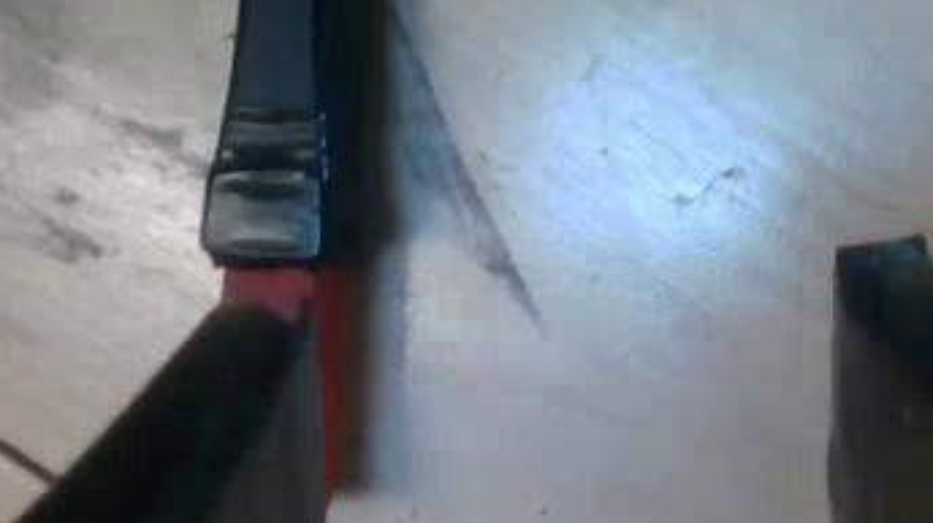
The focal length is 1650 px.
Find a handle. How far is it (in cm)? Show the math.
Location: (291, 150)
Opposite edges: (232, 68), (364, 81)
Size in pixels = sqrt((364 - 232)^2 + (81 - 68)^2) = 133 px
Real size: about 2.5 cm
Depth = focal length * real size / size in pixels = 1650 * 2.5 / 133 = 31.0 cm
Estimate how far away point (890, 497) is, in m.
0.110
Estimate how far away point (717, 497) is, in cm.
30.5
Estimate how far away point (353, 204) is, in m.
0.312
